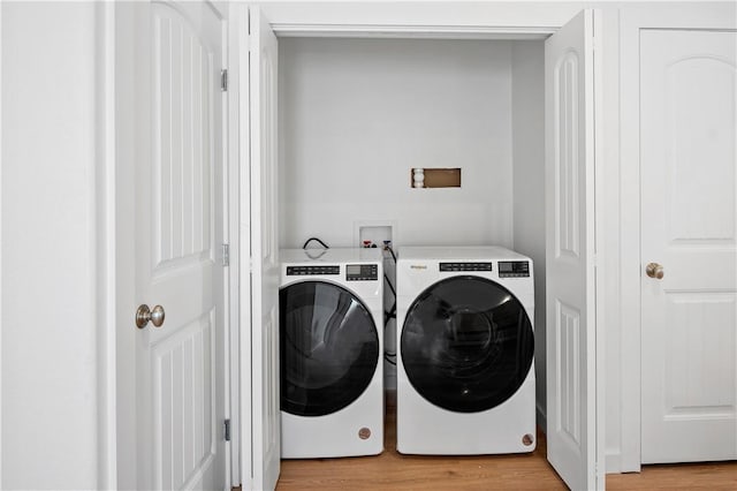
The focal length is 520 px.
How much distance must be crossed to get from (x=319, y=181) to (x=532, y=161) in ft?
4.05

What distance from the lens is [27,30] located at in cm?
109

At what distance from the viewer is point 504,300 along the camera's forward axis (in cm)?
237

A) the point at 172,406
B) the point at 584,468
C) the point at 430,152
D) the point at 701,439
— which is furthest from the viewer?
the point at 430,152

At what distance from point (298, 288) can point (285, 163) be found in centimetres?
107

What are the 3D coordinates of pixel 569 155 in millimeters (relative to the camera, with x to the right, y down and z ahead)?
(804, -362, 2076)

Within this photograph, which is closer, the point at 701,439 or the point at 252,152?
the point at 252,152

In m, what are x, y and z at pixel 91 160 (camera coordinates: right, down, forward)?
(-0.58, -0.18, 1.09)

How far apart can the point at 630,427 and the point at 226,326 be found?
1790mm

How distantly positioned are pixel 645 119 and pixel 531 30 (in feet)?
2.06

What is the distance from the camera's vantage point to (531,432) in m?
2.40

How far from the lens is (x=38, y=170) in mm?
1094

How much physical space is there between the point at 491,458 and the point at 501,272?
0.87 metres

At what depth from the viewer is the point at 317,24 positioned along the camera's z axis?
2131 mm

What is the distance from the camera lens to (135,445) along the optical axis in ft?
4.20

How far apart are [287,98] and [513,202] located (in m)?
1.52

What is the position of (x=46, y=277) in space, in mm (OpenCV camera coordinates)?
(-681, 67, 1099)

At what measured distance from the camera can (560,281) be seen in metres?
2.19

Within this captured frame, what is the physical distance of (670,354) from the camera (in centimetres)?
231

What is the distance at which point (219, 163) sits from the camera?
1.99m

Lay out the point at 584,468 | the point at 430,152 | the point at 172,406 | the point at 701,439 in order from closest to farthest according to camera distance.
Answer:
the point at 172,406 → the point at 584,468 → the point at 701,439 → the point at 430,152

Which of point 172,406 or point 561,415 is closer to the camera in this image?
point 172,406

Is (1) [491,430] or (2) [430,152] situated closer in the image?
(1) [491,430]
